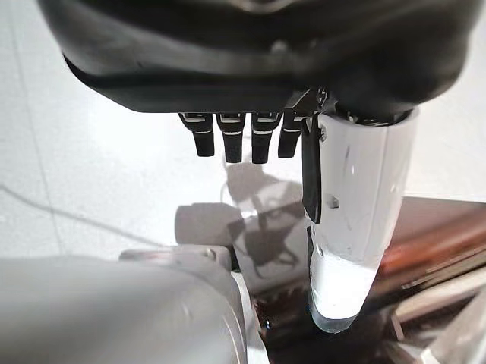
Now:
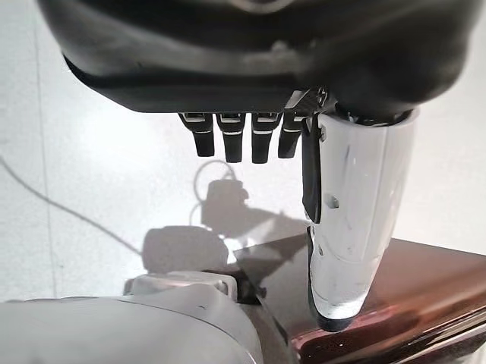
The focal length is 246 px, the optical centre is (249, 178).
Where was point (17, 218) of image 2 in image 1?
[24, 211]
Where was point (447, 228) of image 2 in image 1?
[455, 180]
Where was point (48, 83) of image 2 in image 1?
[30, 78]
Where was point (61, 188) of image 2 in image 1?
[60, 179]
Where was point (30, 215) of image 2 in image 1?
[36, 208]
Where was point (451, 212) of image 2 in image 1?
[459, 163]
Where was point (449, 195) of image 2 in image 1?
[456, 144]
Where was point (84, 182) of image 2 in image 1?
[80, 171]
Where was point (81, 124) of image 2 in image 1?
[68, 115]
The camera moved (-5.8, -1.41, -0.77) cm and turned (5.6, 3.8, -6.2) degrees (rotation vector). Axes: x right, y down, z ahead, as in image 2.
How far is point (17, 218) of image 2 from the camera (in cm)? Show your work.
In image 1: (24, 211)
Lens distortion: small
Corrected for the turn = (24, 211) rotated by (-5.6, -3.8, 6.2) degrees = (-15, 211)
Parallax in x = -15 - 17 = -32 px
Pixels from centre = -15 - 249 = -264 px
Depth = (focal length · move right - pixels from centre · move ahead) / parallax = (246 · (-5.8) - (-264) · (-0.77)) / (-32) = (-1426.8 - 203.28) / (-32) = -1630.08 / (-32) = 50.9 cm
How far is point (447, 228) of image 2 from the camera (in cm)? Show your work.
In image 1: (455, 180)
Lens distortion: small
Corrected for the turn = (455, 180) rotated by (-5.6, -3.8, 6.2) degrees = (428, 224)
Parallax in x = 428 - 447 = -19 px
Pixels from centre = 428 - 249 = 179 px
Depth = (focal length · move right - pixels from centre · move ahead) / parallax = (246 · (-5.8) - 179 · (-0.77)) / (-19) = (-1426.8 - (-137.83)) / (-19) = -1288.97 / (-19) = 67.8 cm
